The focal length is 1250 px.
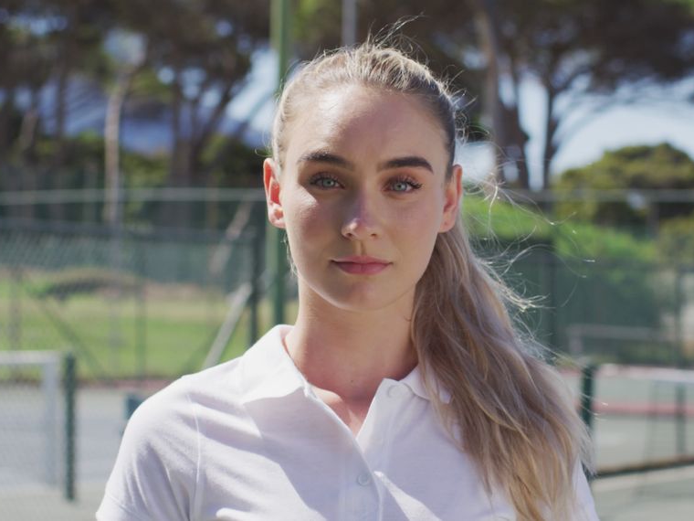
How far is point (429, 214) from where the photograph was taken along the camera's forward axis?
5.76ft

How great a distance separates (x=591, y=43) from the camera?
3242cm

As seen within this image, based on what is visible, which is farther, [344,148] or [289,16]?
[289,16]

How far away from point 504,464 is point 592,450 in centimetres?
34

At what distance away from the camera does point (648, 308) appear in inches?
619

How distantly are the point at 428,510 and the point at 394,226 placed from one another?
1.26 feet

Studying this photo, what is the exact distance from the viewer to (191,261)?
17.1 metres

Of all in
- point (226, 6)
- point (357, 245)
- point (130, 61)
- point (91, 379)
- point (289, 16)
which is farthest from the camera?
point (130, 61)

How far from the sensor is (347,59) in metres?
1.86

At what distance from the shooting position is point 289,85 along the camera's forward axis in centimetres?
191

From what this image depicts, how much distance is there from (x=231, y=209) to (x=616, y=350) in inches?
604

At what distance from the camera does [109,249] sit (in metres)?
12.7

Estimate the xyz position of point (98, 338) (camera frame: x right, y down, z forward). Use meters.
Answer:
(-2.94, 0.92, 14.90)

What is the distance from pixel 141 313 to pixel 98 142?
37.5 metres

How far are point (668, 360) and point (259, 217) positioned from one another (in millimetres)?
10141

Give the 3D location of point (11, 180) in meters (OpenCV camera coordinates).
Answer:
(-7.89, -1.88, 29.70)

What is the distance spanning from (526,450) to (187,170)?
41.3 m

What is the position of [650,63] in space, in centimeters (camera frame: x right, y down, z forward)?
(803, -521, 3300)

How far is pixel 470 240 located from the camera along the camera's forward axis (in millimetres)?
2306

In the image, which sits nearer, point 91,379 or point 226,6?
point 91,379

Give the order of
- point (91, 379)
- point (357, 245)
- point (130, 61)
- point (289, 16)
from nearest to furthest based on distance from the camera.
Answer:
1. point (357, 245)
2. point (289, 16)
3. point (91, 379)
4. point (130, 61)

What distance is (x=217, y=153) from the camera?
45.6m

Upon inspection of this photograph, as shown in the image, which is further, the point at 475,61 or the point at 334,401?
the point at 475,61
